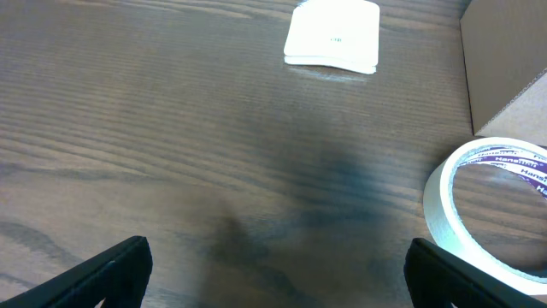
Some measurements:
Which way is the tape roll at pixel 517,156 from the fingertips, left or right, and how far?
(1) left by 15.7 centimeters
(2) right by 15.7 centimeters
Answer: (2)
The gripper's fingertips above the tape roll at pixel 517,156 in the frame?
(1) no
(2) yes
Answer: (1)
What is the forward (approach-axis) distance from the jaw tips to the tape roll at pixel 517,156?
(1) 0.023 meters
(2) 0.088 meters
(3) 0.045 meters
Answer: (2)
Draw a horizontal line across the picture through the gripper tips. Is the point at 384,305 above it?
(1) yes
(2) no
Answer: (2)
